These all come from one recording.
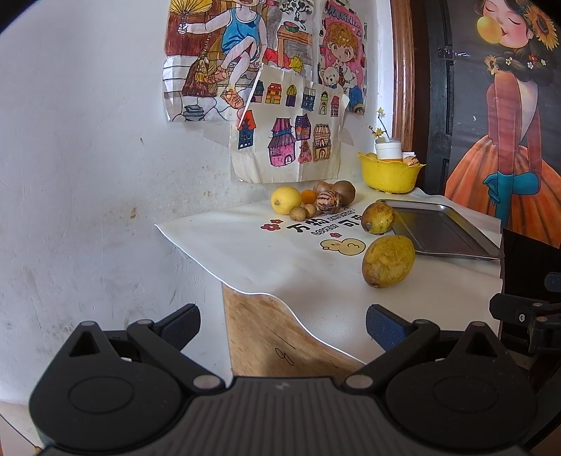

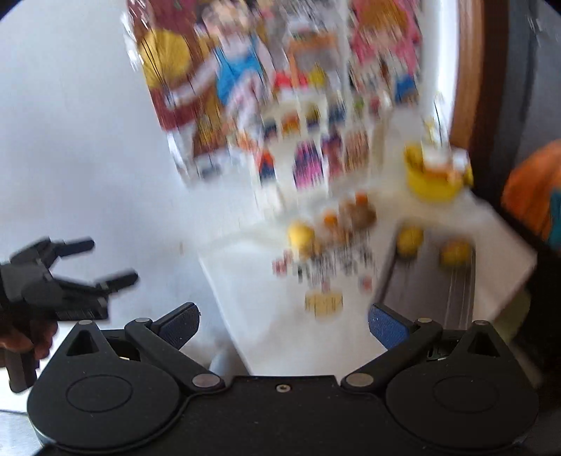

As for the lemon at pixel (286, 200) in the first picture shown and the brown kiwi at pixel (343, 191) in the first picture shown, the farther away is the brown kiwi.
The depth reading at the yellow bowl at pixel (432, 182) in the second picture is 579 millimeters.
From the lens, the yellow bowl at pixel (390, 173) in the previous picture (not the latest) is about 671 millimeters away.
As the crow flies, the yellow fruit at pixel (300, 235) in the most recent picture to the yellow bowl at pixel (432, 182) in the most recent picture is 372 millimeters.
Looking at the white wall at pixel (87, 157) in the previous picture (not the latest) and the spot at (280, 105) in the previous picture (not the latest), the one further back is the spot at (280, 105) in the previous picture (not the latest).
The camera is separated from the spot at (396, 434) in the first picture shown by 39 millimeters.
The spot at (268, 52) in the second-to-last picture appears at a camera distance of 453 millimeters.
